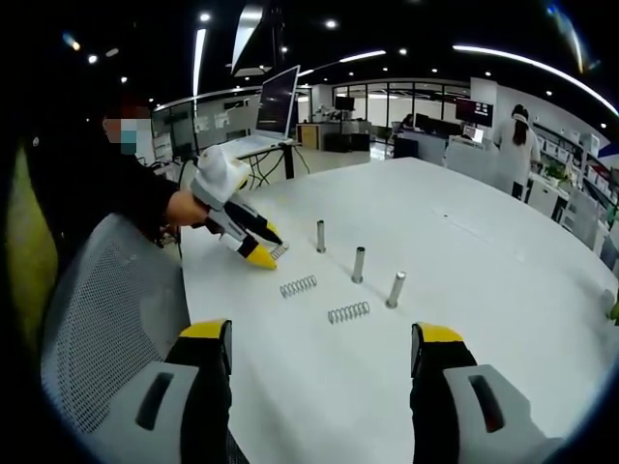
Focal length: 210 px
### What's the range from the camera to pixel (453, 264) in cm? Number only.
31.4

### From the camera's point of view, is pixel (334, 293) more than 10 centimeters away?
yes

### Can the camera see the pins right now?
yes

